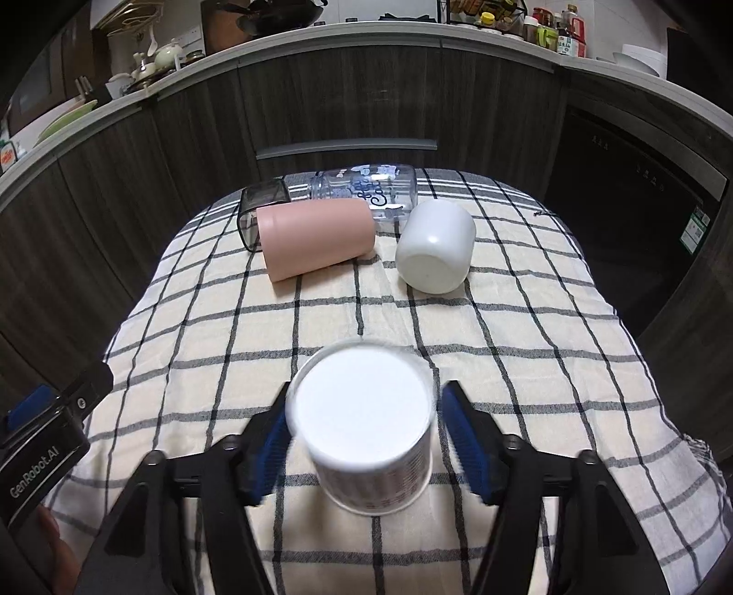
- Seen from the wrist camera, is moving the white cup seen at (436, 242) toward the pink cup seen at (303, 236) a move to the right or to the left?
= left
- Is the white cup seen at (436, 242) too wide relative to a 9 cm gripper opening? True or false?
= false
